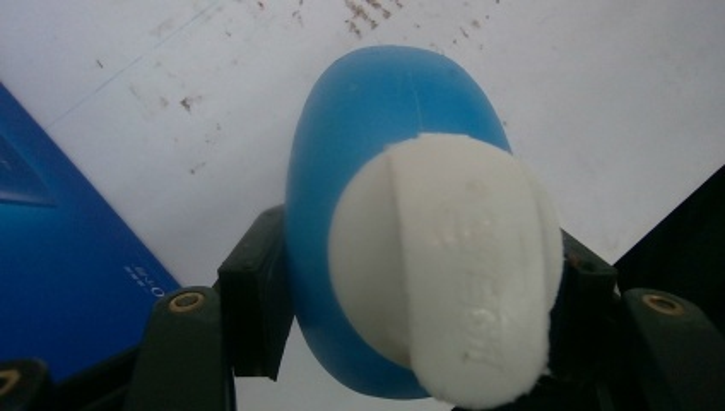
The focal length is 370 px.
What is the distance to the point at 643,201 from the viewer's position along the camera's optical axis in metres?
0.254

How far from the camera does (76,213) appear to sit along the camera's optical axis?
0.613ft

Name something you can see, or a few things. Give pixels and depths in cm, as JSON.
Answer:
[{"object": "white cap", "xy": [448, 264], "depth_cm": 3.5}, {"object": "bottle", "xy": [377, 129], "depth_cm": 6.5}]

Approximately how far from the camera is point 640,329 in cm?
5.9

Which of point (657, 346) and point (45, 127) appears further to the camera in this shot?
point (45, 127)

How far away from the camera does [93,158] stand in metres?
0.226

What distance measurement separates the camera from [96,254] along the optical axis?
6.99 inches

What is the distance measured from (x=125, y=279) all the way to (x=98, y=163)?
89 millimetres

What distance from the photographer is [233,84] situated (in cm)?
23.3

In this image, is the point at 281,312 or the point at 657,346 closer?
the point at 657,346

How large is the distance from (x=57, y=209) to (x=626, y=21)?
363 mm

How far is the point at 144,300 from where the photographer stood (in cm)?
18.3

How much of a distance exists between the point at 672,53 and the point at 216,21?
1.020 feet

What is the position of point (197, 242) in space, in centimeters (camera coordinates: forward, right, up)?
(22.9, -10.2, -2.2)

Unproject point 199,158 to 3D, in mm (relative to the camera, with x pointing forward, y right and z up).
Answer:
(230, -102, 30)

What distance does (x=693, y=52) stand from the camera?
259 mm

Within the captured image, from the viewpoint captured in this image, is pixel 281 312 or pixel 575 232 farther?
pixel 575 232

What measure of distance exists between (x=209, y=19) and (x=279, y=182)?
0.112m
